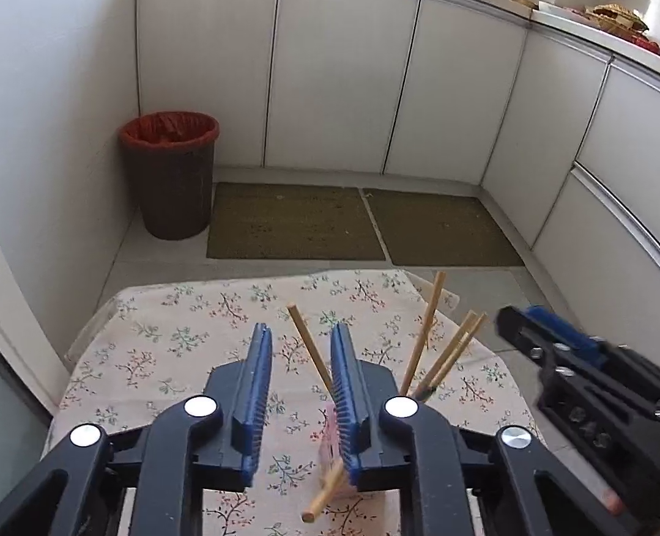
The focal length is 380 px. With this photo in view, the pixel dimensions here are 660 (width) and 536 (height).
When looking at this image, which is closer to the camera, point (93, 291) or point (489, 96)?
point (93, 291)

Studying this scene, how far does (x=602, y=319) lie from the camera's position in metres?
0.774

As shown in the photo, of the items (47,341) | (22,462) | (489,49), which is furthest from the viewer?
(489,49)

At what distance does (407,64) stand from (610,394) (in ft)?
3.641

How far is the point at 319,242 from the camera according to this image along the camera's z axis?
3.536ft

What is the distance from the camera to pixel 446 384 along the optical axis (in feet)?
1.583

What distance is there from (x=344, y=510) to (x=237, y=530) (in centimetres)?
11.3

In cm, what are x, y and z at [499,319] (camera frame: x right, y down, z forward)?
(9.4, 2.9, 19.4)

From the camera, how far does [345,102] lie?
3.500ft

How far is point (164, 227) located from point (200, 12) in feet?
2.013

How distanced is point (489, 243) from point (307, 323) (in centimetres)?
92.2

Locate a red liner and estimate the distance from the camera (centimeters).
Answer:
(172,132), 95.6 centimeters

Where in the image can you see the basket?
(329, 446)

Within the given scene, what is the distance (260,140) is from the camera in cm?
111.7

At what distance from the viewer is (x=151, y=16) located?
78.1cm

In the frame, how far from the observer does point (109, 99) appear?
2.433 ft

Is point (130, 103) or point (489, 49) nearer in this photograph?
point (130, 103)

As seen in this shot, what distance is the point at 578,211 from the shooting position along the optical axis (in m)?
0.858

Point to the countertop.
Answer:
(580,21)

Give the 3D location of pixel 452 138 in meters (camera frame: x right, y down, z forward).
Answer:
(0.427, -0.439, 1.199)
